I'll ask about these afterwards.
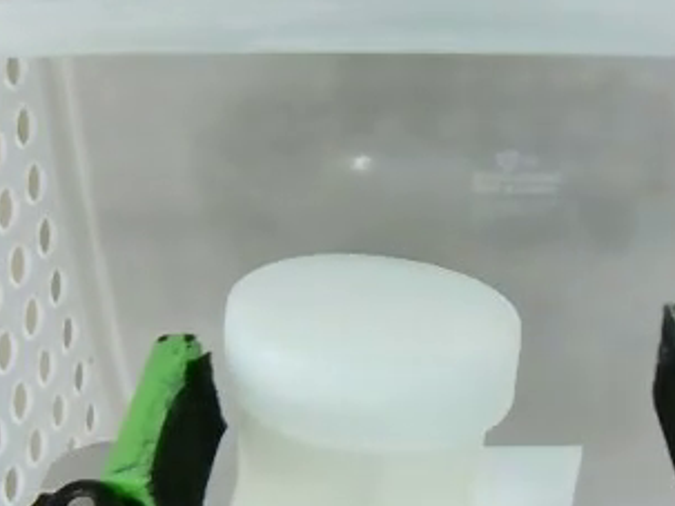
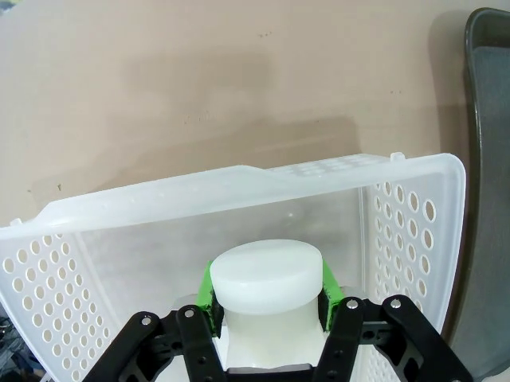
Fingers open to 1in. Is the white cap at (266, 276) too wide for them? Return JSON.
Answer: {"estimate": true}
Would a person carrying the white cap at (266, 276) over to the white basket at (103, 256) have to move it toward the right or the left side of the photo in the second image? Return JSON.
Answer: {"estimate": "left"}
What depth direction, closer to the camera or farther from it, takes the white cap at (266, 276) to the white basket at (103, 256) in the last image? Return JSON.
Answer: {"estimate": "farther"}
